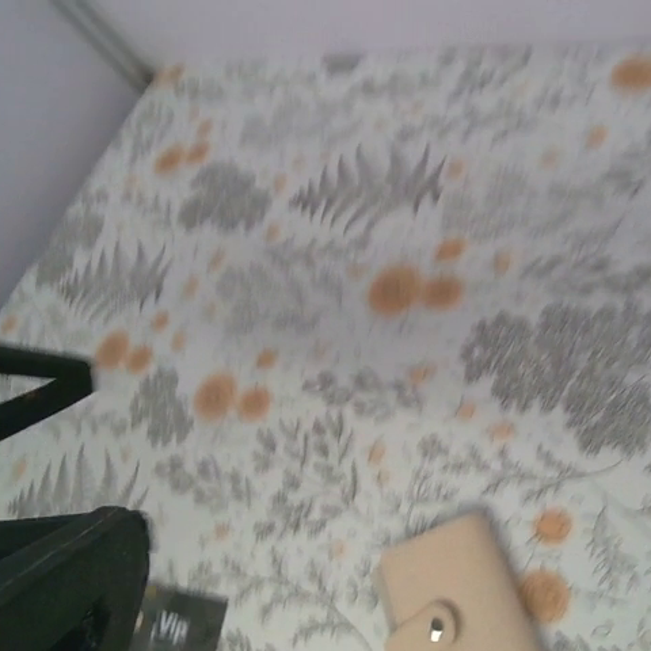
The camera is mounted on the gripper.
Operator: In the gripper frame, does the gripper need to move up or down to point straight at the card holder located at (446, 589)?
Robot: down
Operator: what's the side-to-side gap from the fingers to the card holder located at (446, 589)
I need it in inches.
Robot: right by 0.6 inches
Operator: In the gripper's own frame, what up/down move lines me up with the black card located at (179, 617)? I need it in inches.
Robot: down by 11.1 inches
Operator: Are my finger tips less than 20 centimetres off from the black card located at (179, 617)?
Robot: no
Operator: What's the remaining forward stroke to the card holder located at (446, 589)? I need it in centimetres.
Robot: approximately 16.7 centimetres
